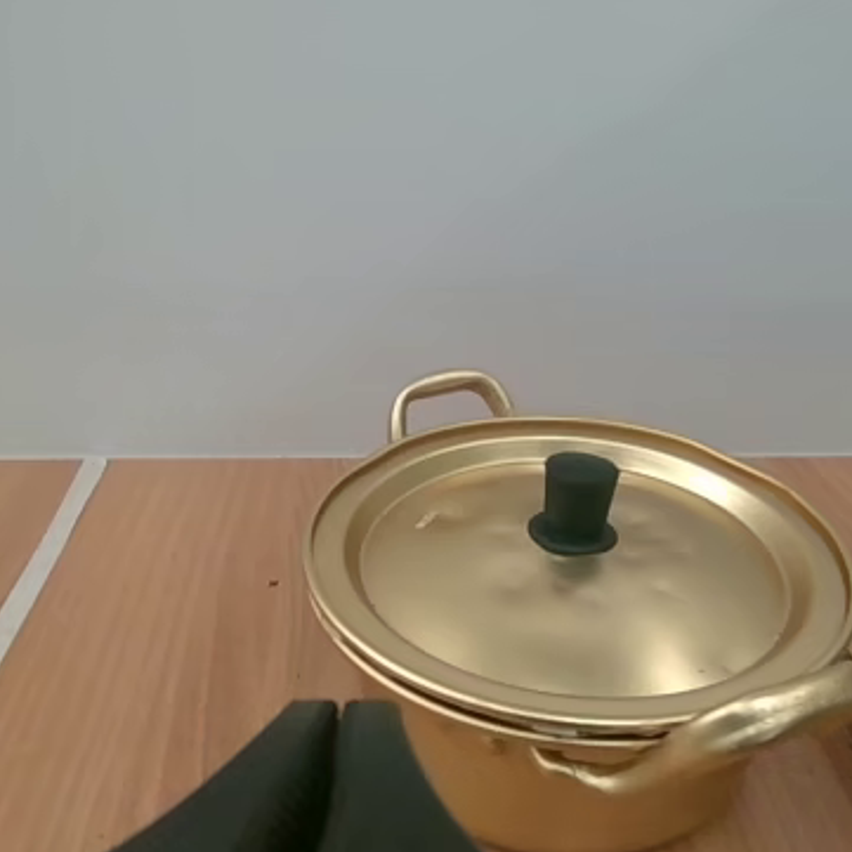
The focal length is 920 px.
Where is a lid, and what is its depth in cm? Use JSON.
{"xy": [574, 574], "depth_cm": 26.9}
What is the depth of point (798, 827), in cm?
28.5
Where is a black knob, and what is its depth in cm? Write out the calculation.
Location: (574, 527)
Edges: (572, 556), (576, 454)
Apparent size = sqrt((576 - 572)^2 + (556 - 454)^2) = 102 px
True size: about 3.1 cm
Distance = focal length * true size / apparent size = 920 * 3.1 / 102 = 28.0 cm
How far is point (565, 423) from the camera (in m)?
0.36
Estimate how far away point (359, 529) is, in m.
0.30
